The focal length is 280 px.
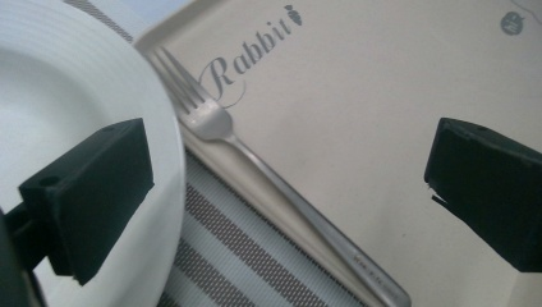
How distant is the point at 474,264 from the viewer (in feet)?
0.523

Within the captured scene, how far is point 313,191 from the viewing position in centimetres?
16.0

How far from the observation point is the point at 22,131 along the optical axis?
143 millimetres

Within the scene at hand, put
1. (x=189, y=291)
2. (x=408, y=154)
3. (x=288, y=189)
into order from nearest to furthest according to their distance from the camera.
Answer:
(x=189, y=291)
(x=288, y=189)
(x=408, y=154)

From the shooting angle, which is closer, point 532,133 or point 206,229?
point 206,229

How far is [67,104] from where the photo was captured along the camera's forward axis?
14.3 cm

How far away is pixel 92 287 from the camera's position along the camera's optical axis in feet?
0.353

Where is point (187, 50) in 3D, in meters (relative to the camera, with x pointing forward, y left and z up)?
(0.181, 0.055, 0.067)

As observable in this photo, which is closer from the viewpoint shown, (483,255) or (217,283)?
(217,283)

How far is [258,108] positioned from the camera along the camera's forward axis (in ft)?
0.569

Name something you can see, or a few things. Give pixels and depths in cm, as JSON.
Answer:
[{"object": "metal fork", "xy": [256, 159], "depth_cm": 16.0}]

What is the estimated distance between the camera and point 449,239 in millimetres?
162

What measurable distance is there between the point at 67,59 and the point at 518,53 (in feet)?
1.036

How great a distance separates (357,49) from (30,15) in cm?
19.1

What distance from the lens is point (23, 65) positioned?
0.459ft

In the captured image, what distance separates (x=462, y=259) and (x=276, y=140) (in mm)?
128

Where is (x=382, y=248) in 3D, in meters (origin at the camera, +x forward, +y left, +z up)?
(0.154, -0.062, -0.053)

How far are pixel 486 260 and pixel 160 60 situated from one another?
0.757ft
